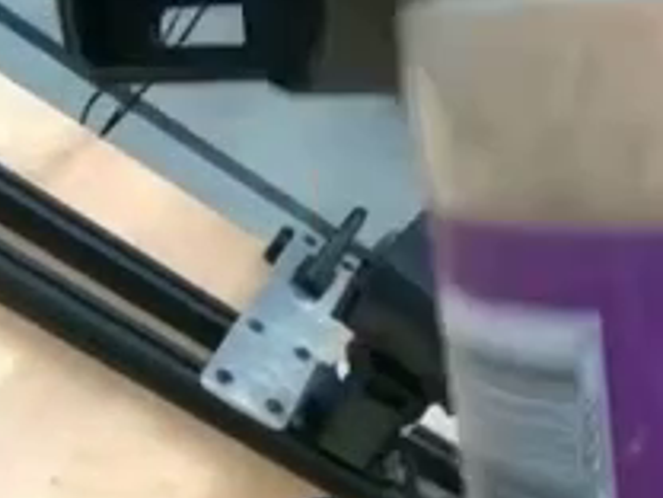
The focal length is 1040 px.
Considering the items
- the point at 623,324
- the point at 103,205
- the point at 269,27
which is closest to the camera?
the point at 623,324

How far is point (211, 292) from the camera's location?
25.54 inches

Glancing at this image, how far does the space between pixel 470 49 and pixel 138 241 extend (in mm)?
578

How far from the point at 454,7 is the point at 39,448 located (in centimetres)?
45.2

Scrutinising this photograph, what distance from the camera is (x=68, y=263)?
0.599 meters

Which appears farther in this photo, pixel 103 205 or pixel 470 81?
pixel 103 205

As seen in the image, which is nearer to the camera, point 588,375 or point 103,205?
point 588,375

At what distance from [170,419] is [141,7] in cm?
39.6

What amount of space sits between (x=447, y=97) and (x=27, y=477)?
438 mm

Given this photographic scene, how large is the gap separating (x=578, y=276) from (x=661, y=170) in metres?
0.011

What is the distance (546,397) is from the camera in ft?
0.292

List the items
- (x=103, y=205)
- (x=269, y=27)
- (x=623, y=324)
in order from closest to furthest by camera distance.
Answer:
(x=623, y=324), (x=269, y=27), (x=103, y=205)

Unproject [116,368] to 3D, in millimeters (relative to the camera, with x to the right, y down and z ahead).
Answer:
(-105, 62, 564)

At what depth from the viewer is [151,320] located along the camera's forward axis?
23.45 inches

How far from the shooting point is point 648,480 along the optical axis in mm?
86

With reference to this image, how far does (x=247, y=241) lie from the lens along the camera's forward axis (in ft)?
2.334

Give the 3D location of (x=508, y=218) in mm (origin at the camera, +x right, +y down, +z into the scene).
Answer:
(15, -3, 88)

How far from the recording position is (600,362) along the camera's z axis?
0.086 m

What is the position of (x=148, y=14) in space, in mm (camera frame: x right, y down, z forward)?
(-28, -38, 185)

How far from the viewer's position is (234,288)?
0.664m

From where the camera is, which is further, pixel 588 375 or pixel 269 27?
pixel 269 27

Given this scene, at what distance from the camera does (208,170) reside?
246.1 centimetres
